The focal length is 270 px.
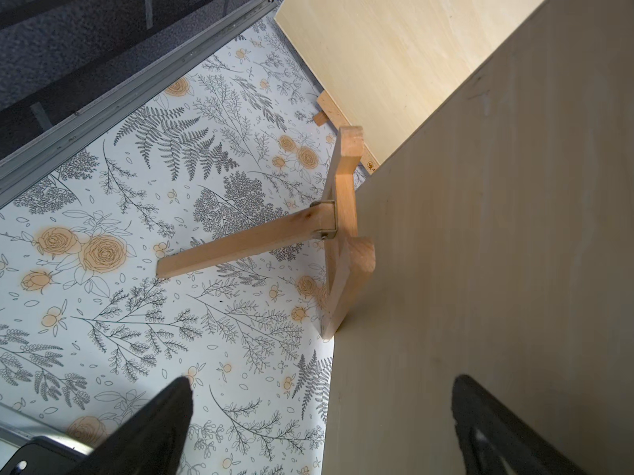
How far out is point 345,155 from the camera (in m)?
0.17

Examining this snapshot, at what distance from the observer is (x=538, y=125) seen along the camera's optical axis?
0.344ft

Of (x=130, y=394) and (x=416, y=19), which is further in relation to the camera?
(x=416, y=19)

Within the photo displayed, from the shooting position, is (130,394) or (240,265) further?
(240,265)

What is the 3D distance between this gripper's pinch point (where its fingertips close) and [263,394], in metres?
0.28

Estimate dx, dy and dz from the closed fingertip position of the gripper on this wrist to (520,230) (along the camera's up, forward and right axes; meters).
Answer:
(0.053, 0.010, 0.080)

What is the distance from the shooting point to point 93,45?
0.31 meters

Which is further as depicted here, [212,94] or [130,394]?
[212,94]

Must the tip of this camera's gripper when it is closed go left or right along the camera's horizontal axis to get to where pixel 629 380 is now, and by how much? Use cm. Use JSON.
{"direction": "right", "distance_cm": 8.1}

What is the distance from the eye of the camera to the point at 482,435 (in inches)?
3.08

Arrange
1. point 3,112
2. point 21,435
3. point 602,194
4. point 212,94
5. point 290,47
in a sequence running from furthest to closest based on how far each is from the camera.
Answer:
point 290,47, point 212,94, point 3,112, point 21,435, point 602,194

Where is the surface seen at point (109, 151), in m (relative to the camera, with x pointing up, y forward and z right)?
(0.095, 0.318, -0.247)

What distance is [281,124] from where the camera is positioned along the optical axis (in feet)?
1.46

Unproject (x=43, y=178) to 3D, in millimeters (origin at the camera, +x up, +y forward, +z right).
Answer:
(59, 286, -292)

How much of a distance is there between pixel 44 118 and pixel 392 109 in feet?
1.50

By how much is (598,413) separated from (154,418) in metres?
0.12

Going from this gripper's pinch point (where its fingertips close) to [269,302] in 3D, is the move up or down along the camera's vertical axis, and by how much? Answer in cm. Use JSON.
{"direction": "down", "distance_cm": 3.2}

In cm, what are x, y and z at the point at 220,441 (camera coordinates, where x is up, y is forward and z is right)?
(-21.2, 29.7, -10.6)

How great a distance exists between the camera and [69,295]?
0.889 ft

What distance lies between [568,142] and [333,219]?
12.3 cm

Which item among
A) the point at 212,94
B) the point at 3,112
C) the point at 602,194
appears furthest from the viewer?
the point at 212,94

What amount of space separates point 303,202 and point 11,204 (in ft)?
1.07

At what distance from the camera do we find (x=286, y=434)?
329 millimetres

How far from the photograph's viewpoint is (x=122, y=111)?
0.34m

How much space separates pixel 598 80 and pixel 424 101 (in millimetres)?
346

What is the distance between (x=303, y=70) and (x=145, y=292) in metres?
0.44

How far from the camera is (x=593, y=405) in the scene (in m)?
0.07
